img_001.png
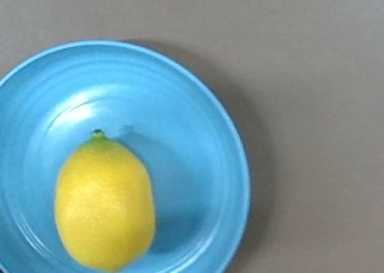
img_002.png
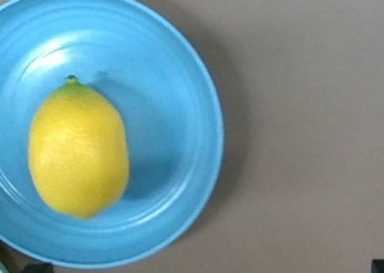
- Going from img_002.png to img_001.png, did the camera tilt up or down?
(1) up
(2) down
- (1) up
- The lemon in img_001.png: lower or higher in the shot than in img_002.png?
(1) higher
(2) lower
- (2) lower
